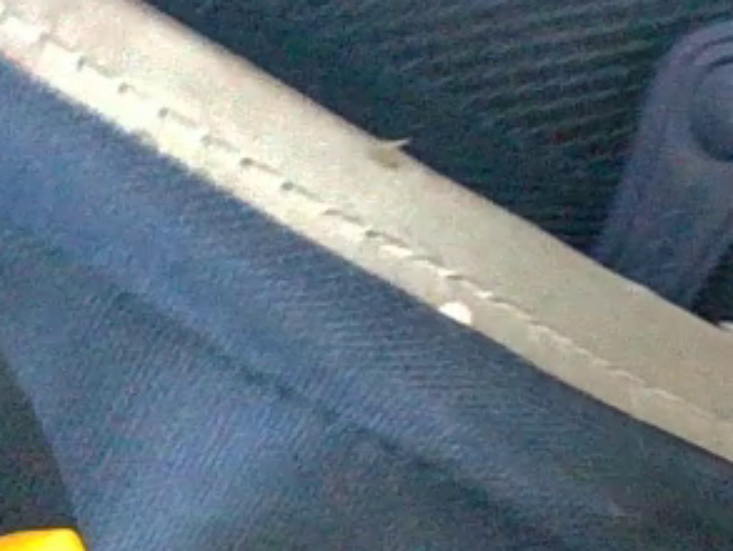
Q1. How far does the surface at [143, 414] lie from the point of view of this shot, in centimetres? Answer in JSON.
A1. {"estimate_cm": 10.0}

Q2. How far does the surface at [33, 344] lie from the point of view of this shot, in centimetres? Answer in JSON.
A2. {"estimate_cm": 10.4}

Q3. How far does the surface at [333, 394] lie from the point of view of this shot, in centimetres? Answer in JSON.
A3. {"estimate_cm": 9.4}

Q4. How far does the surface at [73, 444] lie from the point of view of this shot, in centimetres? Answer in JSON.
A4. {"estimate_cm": 10.2}

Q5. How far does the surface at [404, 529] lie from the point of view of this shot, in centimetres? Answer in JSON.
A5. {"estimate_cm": 9.6}

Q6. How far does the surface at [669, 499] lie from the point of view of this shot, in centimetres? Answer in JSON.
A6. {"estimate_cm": 8.4}

